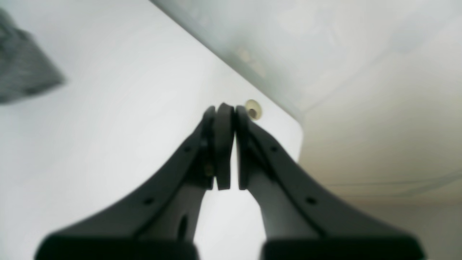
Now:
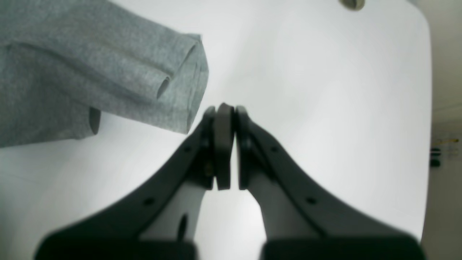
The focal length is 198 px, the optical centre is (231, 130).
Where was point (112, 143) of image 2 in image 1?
[28, 199]
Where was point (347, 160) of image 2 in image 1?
[229, 230]
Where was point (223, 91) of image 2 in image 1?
[144, 166]
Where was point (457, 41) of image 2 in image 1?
[321, 149]
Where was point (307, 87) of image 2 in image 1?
hidden
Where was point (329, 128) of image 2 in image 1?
[220, 204]
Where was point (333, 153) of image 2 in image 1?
[219, 224]
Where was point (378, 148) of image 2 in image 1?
[253, 223]
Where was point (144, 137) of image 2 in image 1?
[61, 196]
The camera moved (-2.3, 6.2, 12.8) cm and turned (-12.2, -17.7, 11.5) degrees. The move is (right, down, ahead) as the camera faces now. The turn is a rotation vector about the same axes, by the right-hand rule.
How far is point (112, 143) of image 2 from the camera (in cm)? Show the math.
Match in image 1: (28, 199)
Lens distortion: too large to triangulate
Estimated depth ≈ 25.5 cm
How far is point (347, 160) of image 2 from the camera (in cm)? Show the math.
Match in image 1: (229, 230)
Lens distortion: small
With the camera's turn undone = (229, 230) rotated by (12.2, 17.7, -11.5) degrees = (305, 178)
Shift in x = 305 - 347 = -42 px
Pixels from centre = 305 - 231 = 74 px
Depth = (focal length * move right - pixels from centre * move ahead) / shift = (198 * (-2.3) - 74 * 12.8) / (-42) = (-455.4 - 947.2) / (-42) = -1402.6 / (-42) = 33.4 cm
